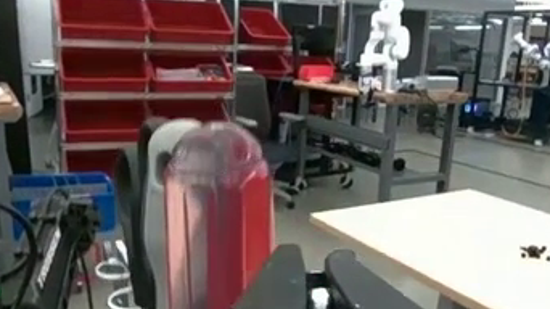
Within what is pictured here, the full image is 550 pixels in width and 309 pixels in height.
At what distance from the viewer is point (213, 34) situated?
11.606 ft

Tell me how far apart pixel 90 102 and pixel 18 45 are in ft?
2.680

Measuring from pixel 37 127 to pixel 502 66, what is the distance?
4.713m

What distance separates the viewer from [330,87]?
3.762m

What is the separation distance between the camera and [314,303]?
88mm

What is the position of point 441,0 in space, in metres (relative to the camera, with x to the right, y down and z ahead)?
(1.777, -1.638, 5.638)

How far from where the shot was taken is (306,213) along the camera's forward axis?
3.841 meters

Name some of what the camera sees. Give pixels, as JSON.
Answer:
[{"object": "red handle", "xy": [213, 230]}]

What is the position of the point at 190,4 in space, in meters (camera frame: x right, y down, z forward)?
(-0.566, -0.998, 3.481)

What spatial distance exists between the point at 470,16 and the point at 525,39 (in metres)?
0.642

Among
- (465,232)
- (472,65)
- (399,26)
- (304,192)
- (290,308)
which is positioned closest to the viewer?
(290,308)

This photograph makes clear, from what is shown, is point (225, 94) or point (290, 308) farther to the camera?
point (225, 94)

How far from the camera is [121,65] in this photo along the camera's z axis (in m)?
3.328

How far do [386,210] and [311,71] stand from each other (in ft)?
8.947

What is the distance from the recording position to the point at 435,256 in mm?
1293

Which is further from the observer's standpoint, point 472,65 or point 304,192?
point 472,65

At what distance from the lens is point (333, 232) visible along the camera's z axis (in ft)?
4.883

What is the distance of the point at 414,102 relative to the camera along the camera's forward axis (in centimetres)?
340.4
